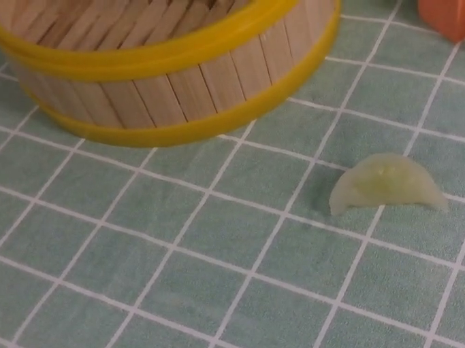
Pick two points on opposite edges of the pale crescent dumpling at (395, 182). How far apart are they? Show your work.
True size ≈ 5.1 cm
Edges: (335, 185), (433, 181)
Size in the image = √((433 − 335)² + (185 − 181)²) = 98 px
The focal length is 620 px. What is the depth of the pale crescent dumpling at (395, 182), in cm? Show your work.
Distance from the camera = focal length × true size ÷ size in the image = 620 × 5.1 ÷ 98 = 32.3 cm
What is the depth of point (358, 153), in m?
0.355
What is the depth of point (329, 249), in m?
0.324
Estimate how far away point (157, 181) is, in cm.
36.4
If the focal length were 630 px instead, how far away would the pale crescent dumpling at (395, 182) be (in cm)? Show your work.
Distance from the camera = focal length × true size ÷ size in the image = 630 × 5.1 ÷ 98 = 32.8 cm
